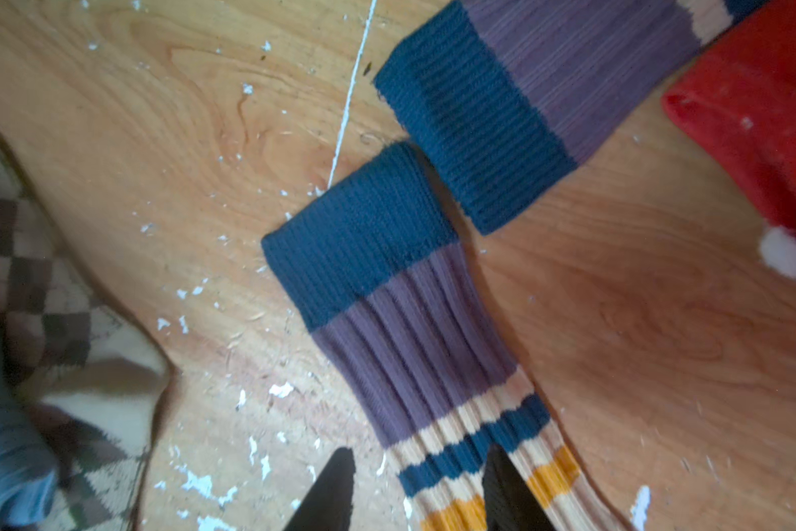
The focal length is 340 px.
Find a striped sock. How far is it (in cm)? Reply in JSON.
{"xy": [365, 258], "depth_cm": 14.0}
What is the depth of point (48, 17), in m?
0.160
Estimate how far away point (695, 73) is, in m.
0.111
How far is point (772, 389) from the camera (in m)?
0.125
